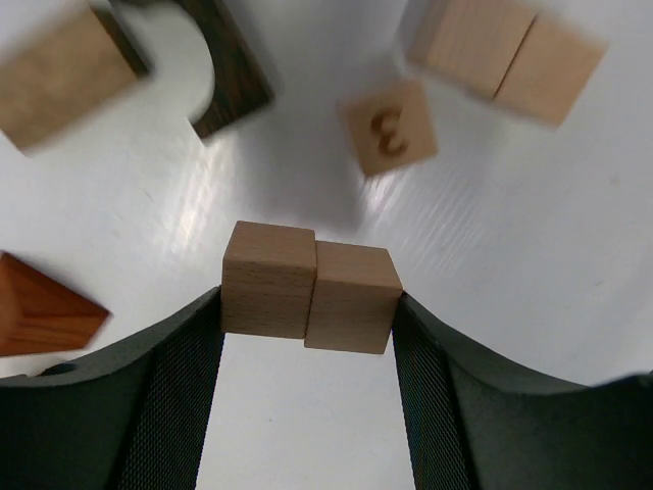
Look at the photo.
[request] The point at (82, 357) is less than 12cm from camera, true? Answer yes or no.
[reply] Yes
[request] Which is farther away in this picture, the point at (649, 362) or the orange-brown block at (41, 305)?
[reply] The point at (649, 362)
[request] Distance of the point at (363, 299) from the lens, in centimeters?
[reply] 13.5cm
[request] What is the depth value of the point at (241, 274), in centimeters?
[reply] 13.0cm
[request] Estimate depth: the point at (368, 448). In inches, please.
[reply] 10.2in
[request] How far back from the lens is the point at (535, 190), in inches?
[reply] 7.5in
